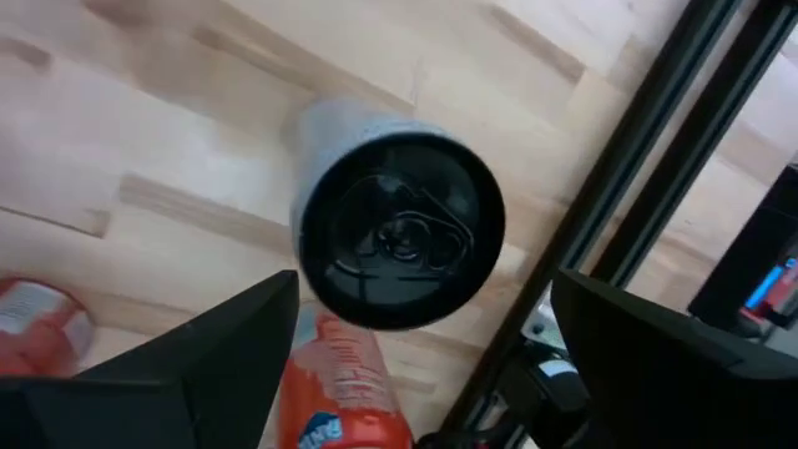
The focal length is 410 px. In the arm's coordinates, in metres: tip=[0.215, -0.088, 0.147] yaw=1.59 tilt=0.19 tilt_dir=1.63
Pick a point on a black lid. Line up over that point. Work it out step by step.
Black lid: pixel (403, 225)
Going straight down, the gripper lands at: (433, 284)
Gap right in the image ~ -0.008 m
Gap up in the image ~ 0.018 m
Image right, in the arm's axes = (cos(yaw), sin(yaw)) = (cos(1.59), sin(1.59)) = (-0.019, 1.000)
Image up, in the arm's axes = (-sin(yaw), cos(yaw)) = (-1.000, -0.019)
Move = gap right * image right + gap up * image up = -0.008 * (-0.019, 1.000) + 0.018 * (-1.000, -0.019) = (-0.018, -0.008) m
Goal = tip + move = (0.215, -0.088) + (-0.018, -0.008) = (0.197, -0.096) m
Distance to move = sqrt((-0.018)**2 + (-0.008)**2) = 0.01970 m
Lined up to begin with (within 0.02 m)? 0.01970 < 0.02, so yes
